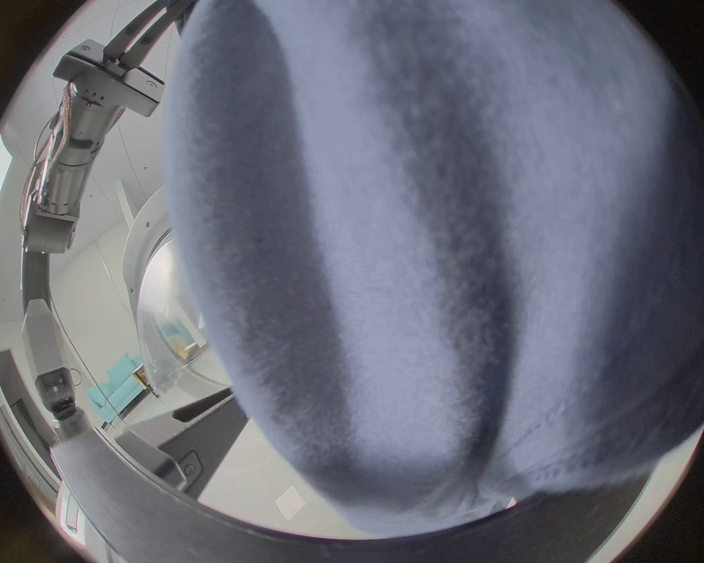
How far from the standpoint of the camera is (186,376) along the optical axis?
0.25 meters
